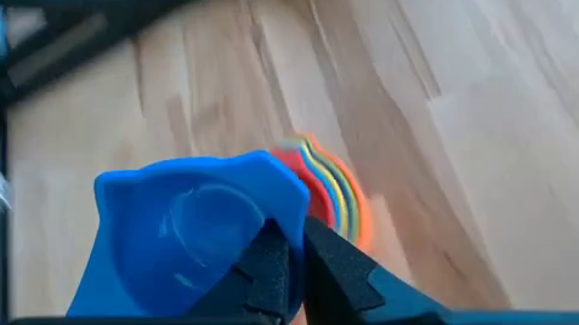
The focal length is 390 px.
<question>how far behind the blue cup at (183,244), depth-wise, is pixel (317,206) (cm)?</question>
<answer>The gap is 9.1 centimeters.</answer>
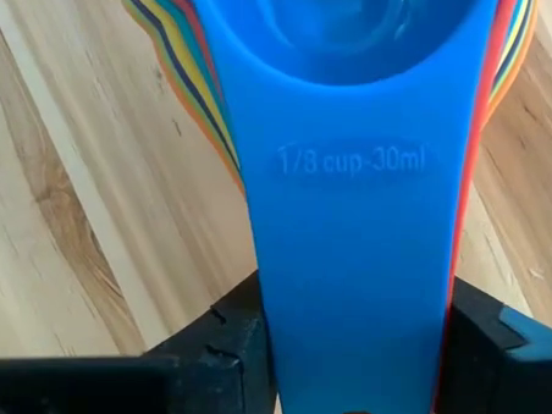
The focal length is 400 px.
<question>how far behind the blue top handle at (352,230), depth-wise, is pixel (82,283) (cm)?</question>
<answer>The gap is 8.4 centimeters.</answer>
